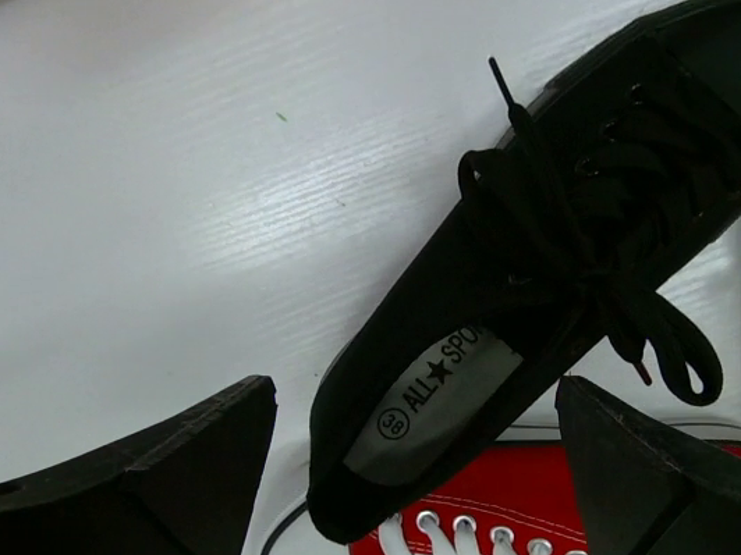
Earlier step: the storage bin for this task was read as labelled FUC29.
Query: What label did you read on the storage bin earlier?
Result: FUC29
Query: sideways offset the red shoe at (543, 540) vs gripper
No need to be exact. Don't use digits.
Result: forty-nine millimetres to the right
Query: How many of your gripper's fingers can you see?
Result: Two
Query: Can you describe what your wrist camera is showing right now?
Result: I'm looking down at a pale, glossy surface with faint grain lines. A black lace-up shoe lies diagonally across the right side, and part of a red item with white laces and metal eyelets shows at the bottom edge. The two dark fingers of my gripper come in from the lower left and lower right.
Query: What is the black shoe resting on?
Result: A pale, glossy surface
